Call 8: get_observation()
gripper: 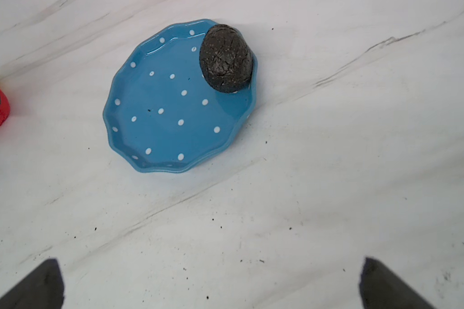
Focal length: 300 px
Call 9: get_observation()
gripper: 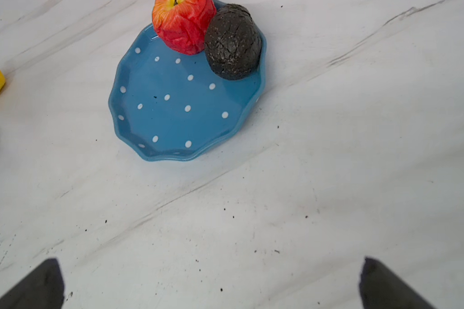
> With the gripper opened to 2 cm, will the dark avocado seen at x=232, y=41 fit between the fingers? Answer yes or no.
No.
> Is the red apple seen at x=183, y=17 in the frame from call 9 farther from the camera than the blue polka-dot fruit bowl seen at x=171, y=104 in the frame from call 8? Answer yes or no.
No.
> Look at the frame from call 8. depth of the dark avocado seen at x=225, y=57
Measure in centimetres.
30.5 cm.
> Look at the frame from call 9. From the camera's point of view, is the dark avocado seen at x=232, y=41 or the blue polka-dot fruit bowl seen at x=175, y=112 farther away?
The blue polka-dot fruit bowl.
